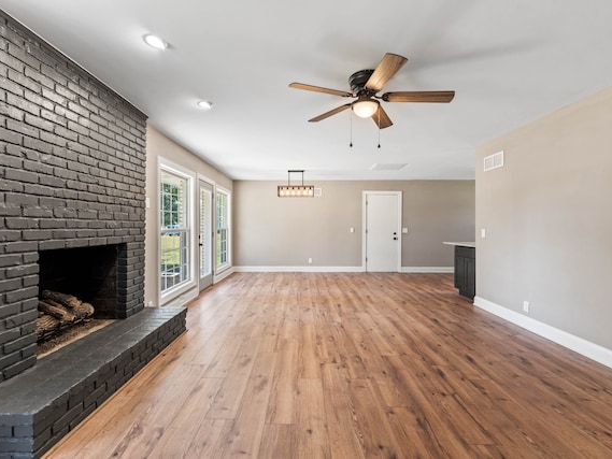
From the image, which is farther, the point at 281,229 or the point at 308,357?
the point at 281,229

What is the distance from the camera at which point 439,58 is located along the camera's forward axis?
2.12 meters

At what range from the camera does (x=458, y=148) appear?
464 centimetres

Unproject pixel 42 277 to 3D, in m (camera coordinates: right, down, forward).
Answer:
(-2.29, 0.42, 2.51)

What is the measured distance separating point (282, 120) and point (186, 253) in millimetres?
2734

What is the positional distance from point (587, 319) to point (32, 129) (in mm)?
4709

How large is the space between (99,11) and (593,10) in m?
2.78

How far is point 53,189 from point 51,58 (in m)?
0.90

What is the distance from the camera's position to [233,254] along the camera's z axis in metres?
7.61

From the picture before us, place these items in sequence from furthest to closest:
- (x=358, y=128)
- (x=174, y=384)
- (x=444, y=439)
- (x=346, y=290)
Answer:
1. (x=346, y=290)
2. (x=358, y=128)
3. (x=174, y=384)
4. (x=444, y=439)

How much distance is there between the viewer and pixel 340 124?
3512 mm

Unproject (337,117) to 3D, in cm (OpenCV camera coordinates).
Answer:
(35, -126, 330)

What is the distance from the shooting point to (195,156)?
4.94m

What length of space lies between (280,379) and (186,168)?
3543 millimetres

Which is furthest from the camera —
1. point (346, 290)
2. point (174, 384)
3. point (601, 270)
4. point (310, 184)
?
point (310, 184)

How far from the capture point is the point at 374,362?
2581 mm

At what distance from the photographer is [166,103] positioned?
2.91 metres

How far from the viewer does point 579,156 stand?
9.40 feet

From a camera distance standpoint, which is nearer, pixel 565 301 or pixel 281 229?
pixel 565 301

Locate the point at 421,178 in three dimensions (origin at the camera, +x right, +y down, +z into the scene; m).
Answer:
(2.94, -1.30, 7.51)

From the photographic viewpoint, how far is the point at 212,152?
15.6 ft

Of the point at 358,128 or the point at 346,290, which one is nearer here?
the point at 358,128

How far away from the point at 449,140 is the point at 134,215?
4151mm
